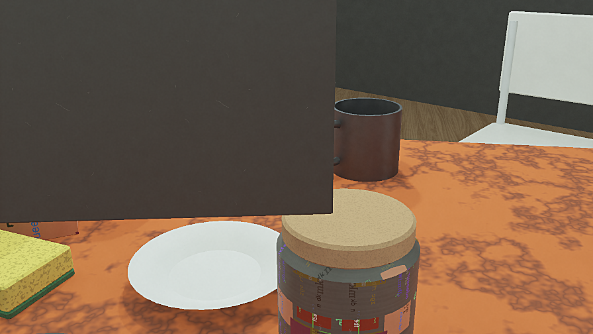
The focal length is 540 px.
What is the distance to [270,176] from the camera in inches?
10.19

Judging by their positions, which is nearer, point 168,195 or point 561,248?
point 168,195

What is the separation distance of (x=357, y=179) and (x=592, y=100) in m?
1.394

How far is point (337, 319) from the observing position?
308mm

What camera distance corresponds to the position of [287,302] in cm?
32.7

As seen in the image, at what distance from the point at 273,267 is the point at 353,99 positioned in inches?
12.56

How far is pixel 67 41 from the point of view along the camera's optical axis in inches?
9.12

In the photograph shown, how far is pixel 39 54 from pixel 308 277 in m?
0.178

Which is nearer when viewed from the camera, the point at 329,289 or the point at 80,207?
the point at 80,207

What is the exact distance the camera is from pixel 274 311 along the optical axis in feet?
1.400

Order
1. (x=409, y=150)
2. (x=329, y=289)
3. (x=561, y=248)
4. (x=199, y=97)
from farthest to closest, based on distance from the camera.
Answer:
(x=409, y=150), (x=561, y=248), (x=329, y=289), (x=199, y=97)

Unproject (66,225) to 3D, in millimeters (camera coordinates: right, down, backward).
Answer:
(-231, 59, -541)

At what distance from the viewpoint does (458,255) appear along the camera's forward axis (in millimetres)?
504

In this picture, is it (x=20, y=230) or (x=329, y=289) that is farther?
(x=20, y=230)

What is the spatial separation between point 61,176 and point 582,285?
42.0 centimetres

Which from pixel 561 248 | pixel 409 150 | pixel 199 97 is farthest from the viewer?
pixel 409 150

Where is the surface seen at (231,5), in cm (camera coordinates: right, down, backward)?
(-2.8, -6.9, -22.9)

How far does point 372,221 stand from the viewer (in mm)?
323

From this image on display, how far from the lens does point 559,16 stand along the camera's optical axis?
1725mm

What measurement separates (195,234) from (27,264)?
14.6 cm

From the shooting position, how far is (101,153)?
0.822 ft

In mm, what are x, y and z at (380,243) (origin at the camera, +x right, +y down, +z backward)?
(46, 42, -298)

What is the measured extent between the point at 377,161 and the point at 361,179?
3.1cm
